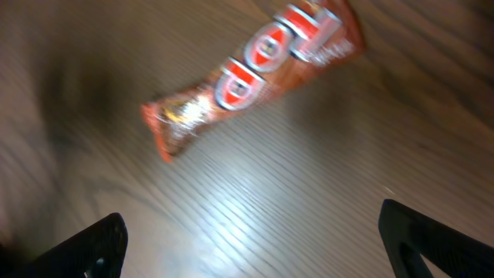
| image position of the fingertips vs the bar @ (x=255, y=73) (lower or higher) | lower |
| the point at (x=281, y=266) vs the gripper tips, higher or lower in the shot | lower |
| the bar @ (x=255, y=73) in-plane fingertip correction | right 6 mm; up 41 mm |
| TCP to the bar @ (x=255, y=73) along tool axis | 97 mm |
